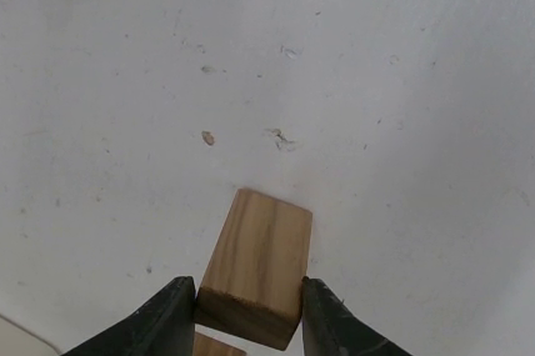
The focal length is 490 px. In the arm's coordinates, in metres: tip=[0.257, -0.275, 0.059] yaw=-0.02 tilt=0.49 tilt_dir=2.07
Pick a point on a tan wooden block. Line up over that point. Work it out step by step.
Tan wooden block: pixel (250, 292)
Going straight down, the gripper lands at: (246, 287)
Error right in the picture ≈ 0.004 m
Error up in the picture ≈ 0.004 m
Picture right, in the arm's axes = (cos(yaw), sin(yaw)) = (cos(-0.02), sin(-0.02)) = (1.000, -0.020)
Picture up, in the arm's axes = (-sin(yaw), cos(yaw)) = (0.020, 1.000)
Move = error right · picture right + error up · picture up = 0.004 · (1.000, -0.020) + 0.004 · (0.020, 1.000) = (0.004, 0.004) m
New position = tip + move = (0.257, -0.275) + (0.004, 0.004) = (0.261, -0.271) m
Length of the move = √(0.004² + 0.004²) = 0.006 m
Lined up before moving (within 0.02 m)? 0.006 < 0.02, so yes
